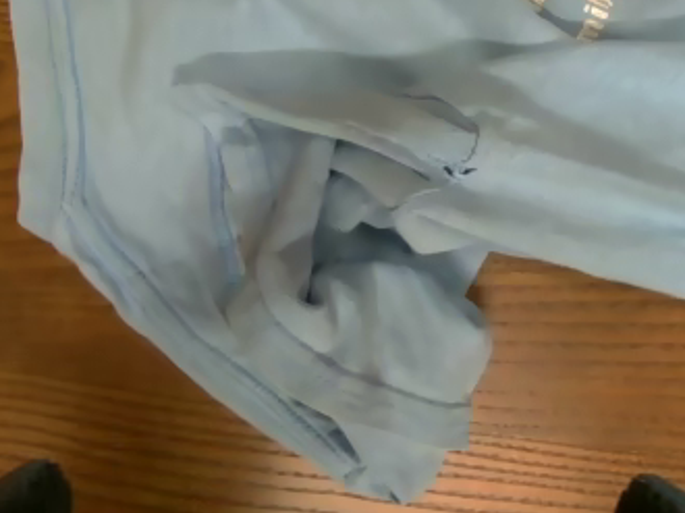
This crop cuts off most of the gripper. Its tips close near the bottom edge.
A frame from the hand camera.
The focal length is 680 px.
1. Along the gripper's forward direction, how far do the fingertips have left to the bunched sleeve at 355,310 in mm?
111 mm
2. How far do I need to slide sideways to line up with the bunched sleeve at 355,310 in mm?
right 3 mm
